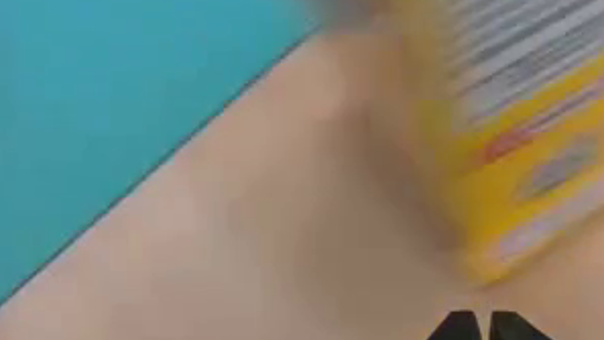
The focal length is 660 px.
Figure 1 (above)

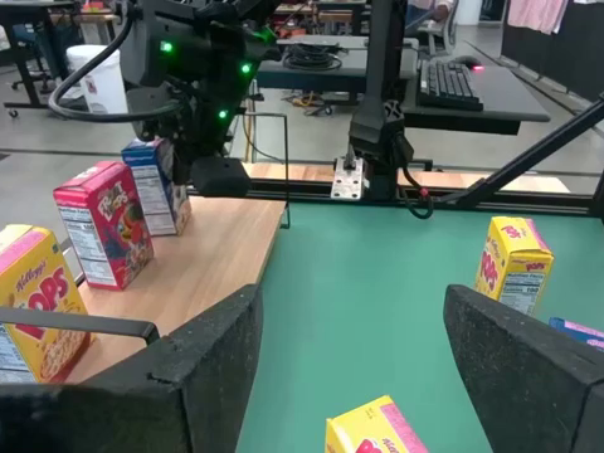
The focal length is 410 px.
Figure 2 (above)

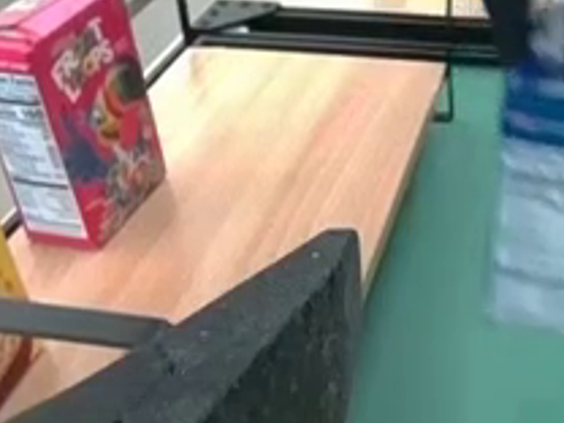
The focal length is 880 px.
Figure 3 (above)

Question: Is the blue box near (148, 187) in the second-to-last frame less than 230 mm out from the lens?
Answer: no

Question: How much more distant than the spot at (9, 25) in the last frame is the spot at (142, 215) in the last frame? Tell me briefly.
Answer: Close to 80 mm.

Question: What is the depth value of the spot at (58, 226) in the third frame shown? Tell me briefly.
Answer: 489 mm from the camera.

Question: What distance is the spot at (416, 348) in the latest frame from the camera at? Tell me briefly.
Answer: Close to 459 mm.

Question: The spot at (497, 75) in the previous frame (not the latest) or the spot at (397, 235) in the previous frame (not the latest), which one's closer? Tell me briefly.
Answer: The spot at (397, 235) in the previous frame (not the latest) sits closer.

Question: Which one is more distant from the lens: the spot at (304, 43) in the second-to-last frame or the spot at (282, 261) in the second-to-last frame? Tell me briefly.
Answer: The spot at (304, 43) in the second-to-last frame is more distant.

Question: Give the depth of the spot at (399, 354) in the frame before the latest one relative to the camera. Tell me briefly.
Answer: Approximately 424 mm.

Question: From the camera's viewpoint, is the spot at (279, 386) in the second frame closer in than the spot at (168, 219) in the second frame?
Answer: yes

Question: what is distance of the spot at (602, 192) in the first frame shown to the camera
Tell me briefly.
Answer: That's 142 mm.

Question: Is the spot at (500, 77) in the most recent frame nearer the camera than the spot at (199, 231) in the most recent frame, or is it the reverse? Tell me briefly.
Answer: The spot at (199, 231) in the most recent frame, by the look of it.

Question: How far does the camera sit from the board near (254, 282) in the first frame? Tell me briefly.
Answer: Its depth is about 175 mm.

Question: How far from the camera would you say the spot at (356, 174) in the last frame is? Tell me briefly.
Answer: Roughly 517 mm.

